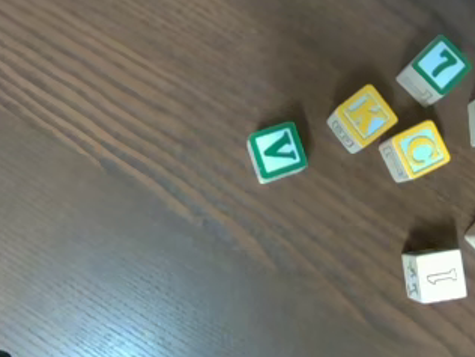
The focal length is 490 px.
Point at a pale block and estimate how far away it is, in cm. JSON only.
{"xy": [433, 267], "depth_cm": 30.5}
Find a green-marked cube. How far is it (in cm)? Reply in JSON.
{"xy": [277, 152], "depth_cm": 30.5}
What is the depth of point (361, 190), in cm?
33.7
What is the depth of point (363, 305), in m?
0.334
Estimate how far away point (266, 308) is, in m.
0.332
